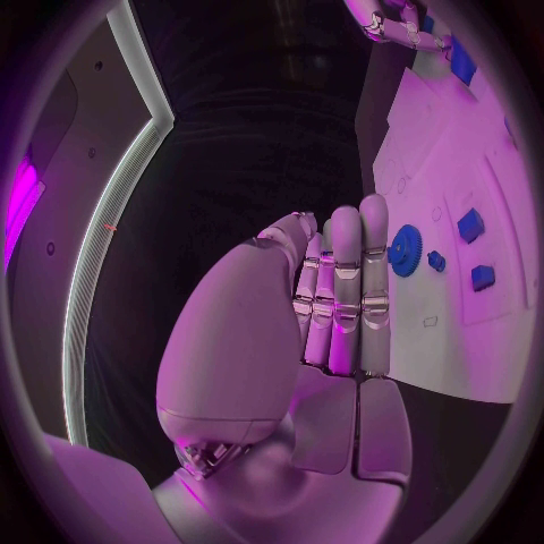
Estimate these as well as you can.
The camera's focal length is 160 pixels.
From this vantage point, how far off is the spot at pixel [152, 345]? The spot at pixel [152, 345] sits 622 millimetres from the camera.
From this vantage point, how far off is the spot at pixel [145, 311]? The spot at pixel [145, 311] sits 666 millimetres from the camera.
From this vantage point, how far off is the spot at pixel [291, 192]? The spot at pixel [291, 192] sits 722 millimetres from the camera.
